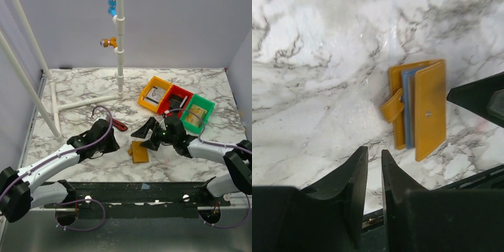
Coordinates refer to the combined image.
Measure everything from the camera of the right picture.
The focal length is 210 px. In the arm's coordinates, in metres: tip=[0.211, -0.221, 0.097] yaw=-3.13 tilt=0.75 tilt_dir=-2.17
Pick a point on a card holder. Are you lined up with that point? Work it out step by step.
Card holder: pixel (430, 109)
Going straight down, the gripper lands at: (338, 126)
Gap right in the image ≈ 0.098 m
Gap up in the image ≈ 0.014 m
Image right, in the arm's axes = (cos(yaw), sin(yaw)) = (cos(-3.13), sin(-3.13)) = (-1.000, -0.012)
Image up, in the arm's axes = (-sin(yaw), cos(yaw)) = (0.012, -1.000)
Move = gap right × image right + gap up × image up = 0.098 × (-1.000, -0.012) + 0.014 × (0.012, -1.000) = (-0.098, -0.015) m
Target = tip + move = (0.211, -0.221) + (-0.098, -0.015) = (0.113, -0.236) m
Length of the move = √((-0.098)² + (-0.015)²) = 0.099 m
Lined up (within 0.02 m)? 0.099 ≥ 0.02, so no
